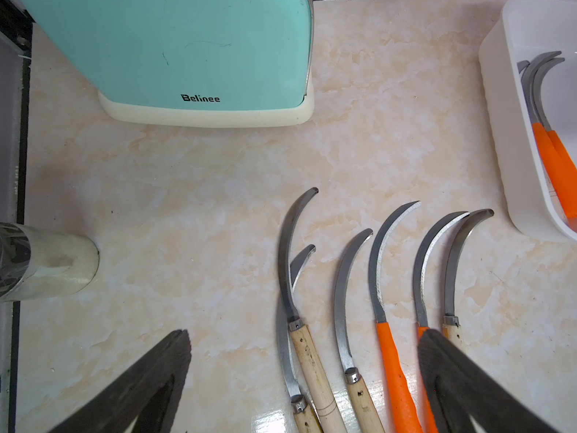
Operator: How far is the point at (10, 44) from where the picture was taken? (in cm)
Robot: ~38.4 cm
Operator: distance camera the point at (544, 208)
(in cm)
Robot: ~27.5 cm
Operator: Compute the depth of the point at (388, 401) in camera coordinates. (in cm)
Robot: ~28.9 cm
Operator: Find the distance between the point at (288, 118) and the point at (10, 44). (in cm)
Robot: ~44.1 cm
